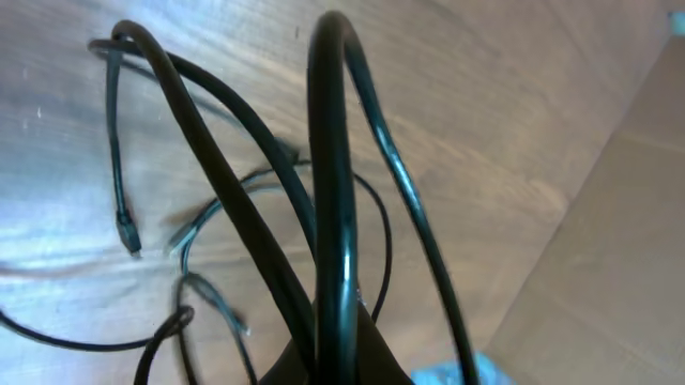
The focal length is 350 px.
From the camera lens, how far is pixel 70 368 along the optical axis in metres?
0.285

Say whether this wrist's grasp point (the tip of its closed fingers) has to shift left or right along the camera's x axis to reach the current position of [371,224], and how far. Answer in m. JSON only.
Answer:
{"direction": "right", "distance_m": 0.035}

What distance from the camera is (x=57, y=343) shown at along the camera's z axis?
10.66 inches

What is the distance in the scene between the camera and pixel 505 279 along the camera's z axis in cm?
74.9

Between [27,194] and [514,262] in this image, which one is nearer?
[27,194]

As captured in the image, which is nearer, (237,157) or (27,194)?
(27,194)

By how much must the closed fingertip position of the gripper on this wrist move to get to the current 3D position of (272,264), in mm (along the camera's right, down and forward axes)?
(-14, -19, -22)

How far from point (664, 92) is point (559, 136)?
0.293 m

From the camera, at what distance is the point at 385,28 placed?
31.7 cm

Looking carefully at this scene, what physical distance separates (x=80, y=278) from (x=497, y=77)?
0.481m

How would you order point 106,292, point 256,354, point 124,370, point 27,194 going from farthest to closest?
1. point 256,354
2. point 124,370
3. point 106,292
4. point 27,194

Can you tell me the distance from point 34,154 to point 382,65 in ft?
0.904

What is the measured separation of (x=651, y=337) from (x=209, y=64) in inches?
34.04

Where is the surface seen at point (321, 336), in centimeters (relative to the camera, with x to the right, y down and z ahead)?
(-0.4, 2.4, 5.9)

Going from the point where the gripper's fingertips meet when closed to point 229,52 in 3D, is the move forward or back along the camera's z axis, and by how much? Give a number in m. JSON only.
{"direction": "forward", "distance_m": 0.157}

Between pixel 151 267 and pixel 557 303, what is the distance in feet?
2.690

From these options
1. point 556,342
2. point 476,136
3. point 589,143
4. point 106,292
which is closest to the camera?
point 106,292

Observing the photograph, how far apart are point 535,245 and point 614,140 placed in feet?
0.911

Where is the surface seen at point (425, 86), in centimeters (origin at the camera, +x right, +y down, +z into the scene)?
(8.8, -11.6, 37.5)

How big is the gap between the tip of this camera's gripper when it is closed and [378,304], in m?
0.432

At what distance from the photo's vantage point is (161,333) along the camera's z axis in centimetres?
31.1

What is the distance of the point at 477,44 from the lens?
0.393 metres

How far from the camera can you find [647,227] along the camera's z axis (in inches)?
26.66

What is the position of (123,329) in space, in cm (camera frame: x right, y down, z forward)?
(-19.0, 11.8, 29.8)

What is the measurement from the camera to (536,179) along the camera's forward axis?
0.625 metres

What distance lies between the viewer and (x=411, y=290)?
1.775ft

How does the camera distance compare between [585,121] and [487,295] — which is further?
[487,295]
